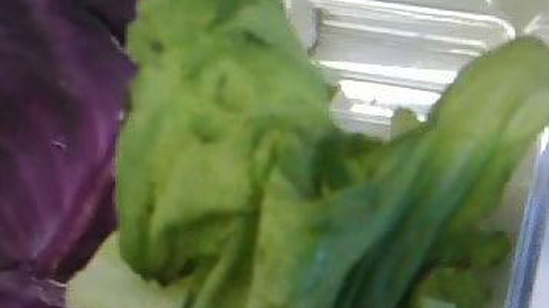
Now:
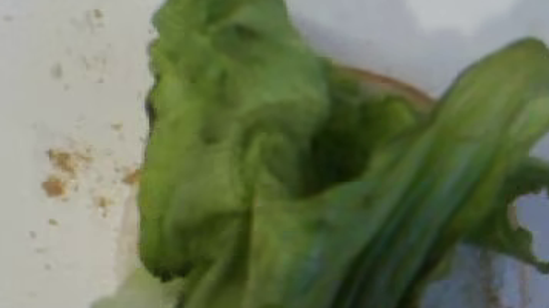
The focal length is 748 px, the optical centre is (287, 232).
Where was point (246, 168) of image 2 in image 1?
moved
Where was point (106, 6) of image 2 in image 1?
out of view
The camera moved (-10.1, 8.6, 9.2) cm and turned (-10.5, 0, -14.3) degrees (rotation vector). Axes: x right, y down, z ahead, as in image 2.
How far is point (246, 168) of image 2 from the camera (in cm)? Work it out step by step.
In image 1: it moved, so can't triangulate
Depth by eye ≈ 10.5 cm
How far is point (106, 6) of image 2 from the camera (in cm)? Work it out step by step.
In image 1: out of view, so can't triangulate
Depth by eye ≈ 16.8 cm
